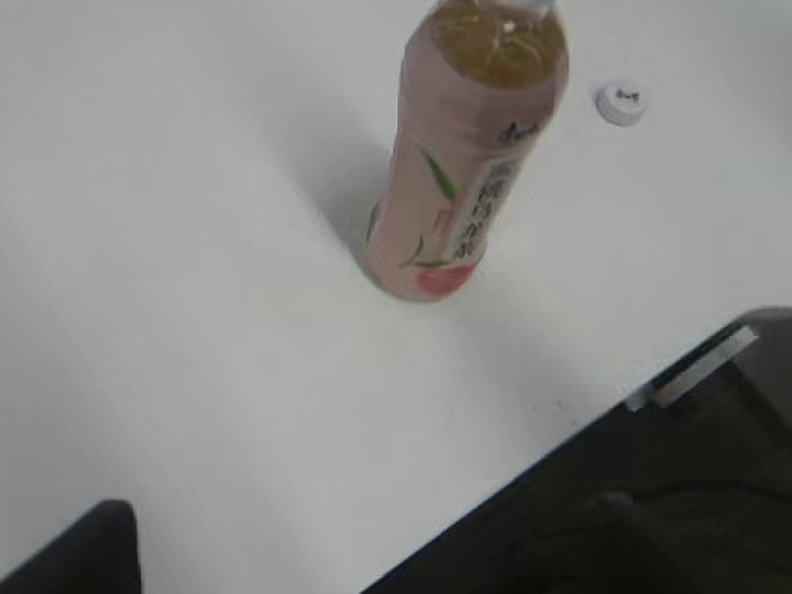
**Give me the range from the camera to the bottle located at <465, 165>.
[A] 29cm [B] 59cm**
A

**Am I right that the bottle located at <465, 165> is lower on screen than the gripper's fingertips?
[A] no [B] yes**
A

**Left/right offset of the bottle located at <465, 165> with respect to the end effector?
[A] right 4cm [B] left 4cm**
A

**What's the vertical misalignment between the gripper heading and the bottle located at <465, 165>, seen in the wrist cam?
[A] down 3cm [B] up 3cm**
B

